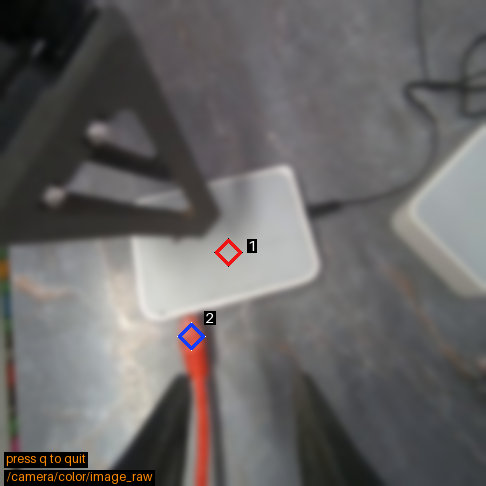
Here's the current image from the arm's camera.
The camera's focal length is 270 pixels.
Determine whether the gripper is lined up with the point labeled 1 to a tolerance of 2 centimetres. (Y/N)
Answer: Y
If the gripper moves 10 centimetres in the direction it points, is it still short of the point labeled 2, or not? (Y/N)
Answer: N
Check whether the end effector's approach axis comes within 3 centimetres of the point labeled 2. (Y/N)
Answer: N
